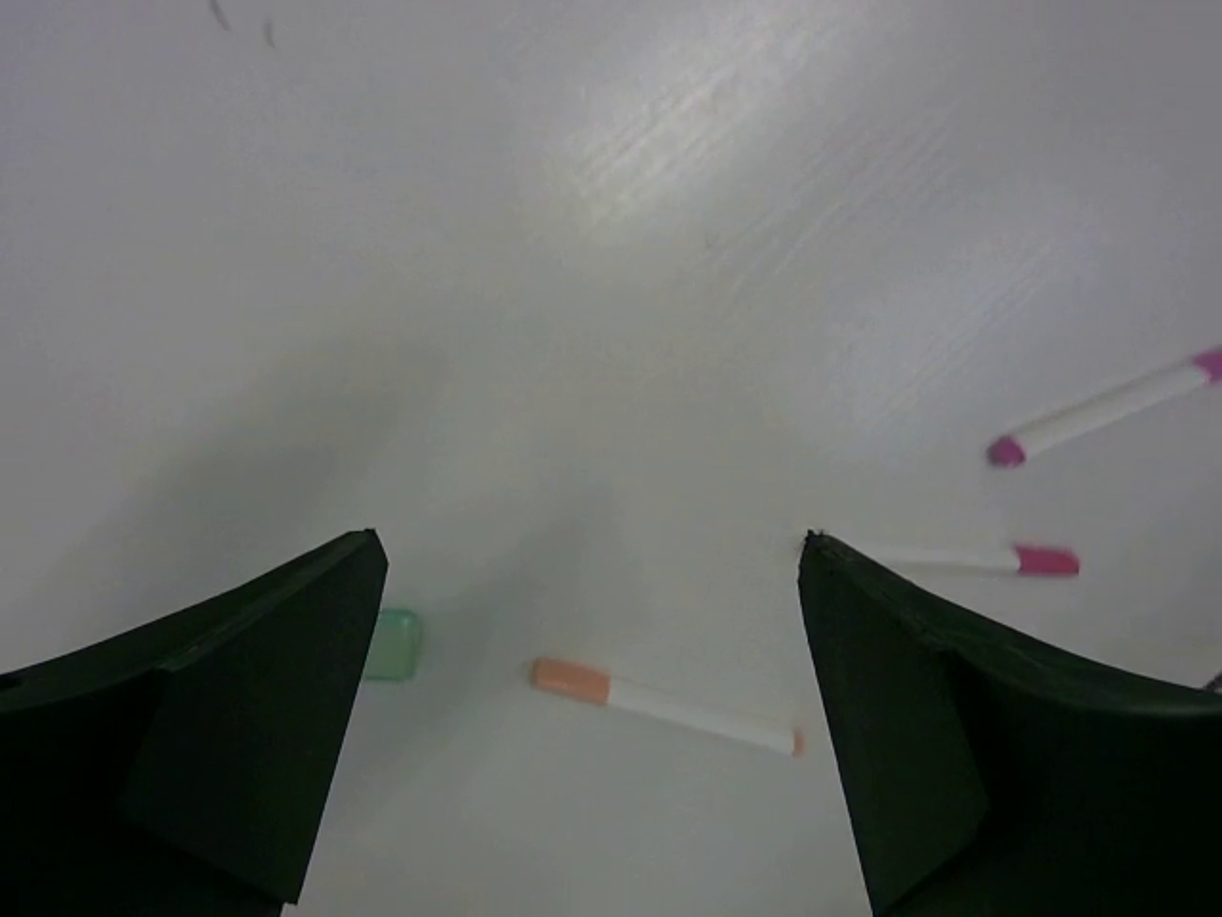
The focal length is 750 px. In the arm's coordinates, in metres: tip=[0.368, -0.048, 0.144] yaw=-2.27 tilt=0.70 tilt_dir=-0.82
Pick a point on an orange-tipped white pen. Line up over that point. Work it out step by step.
Orange-tipped white pen: pixel (659, 703)
Spot straight below the gripper: (563, 444)
Error right in the picture ≈ 0.037 m
Error up in the picture ≈ -0.111 m
Picture right, in the arm's axes = (cos(yaw), sin(yaw)) = (cos(-2.27), sin(-2.27)) = (-0.644, -0.765)
Picture up, in the arm's axes = (-sin(yaw), cos(yaw)) = (0.765, -0.644)
Move = error right * picture right + error up * picture up = 0.037 * (-0.644, -0.765) + (-0.111) * (0.765, -0.644) = (-0.109, 0.043) m
Goal = tip + move = (0.368, -0.048) + (-0.109, 0.043) = (0.259, -0.005) m
Distance to move = sqrt((-0.109)^2 + 0.043^2) = 0.117 m
Already lined up (within 0.02 m)? 0.117 >= 0.02, so no
